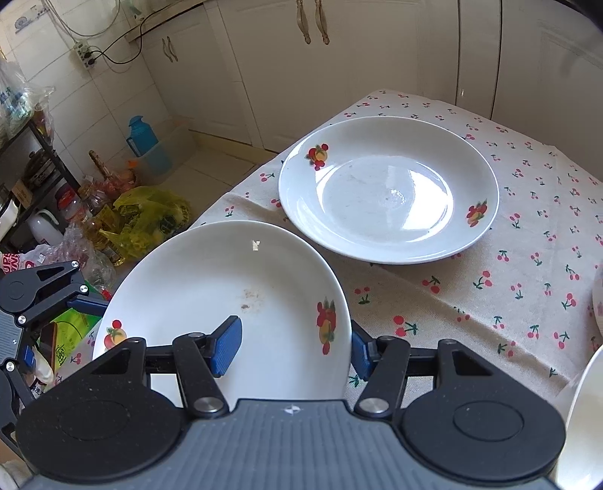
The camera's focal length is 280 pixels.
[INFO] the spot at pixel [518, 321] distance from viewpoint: 14 cm.
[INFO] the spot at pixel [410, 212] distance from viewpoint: 21 cm.
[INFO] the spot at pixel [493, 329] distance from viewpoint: 14 cm.
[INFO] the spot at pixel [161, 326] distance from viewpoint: 17 cm.
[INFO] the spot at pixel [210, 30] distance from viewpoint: 74 cm.
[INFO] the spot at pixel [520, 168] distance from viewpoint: 22 cm.
